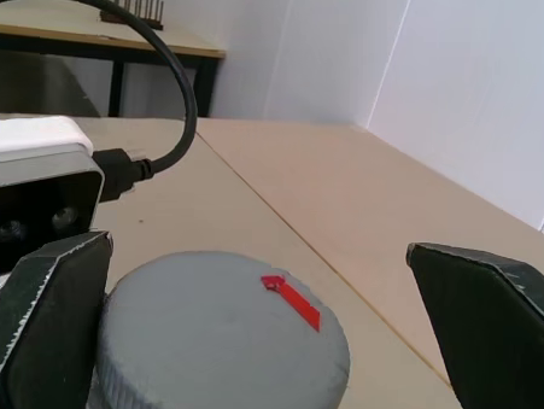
Input: What's nearer the camera in this picture, the point at (404, 83) or the point at (486, 337)?
Output: the point at (486, 337)
Input: What's nearer the camera in this picture, the point at (473, 127) or the point at (450, 322)?
Output: the point at (450, 322)
Input: What's nearer the camera in this picture, the point at (496, 234) or the point at (159, 377)?
Output: the point at (159, 377)
Input: What is the distance between the point at (10, 228) and the point at (486, 337), measured point to point (cm)?
Output: 12.0 cm
Input: How far away does the point at (10, 228) sit from the point where this was shot (cm)?
Output: 12.8 cm
Input: The point at (159, 377) to the point at (473, 127), how far (cm)?
Output: 82.9 cm
Input: Between the point at (496, 234) and the point at (404, 83), what's the distance (cm)?
Output: 36.4 cm
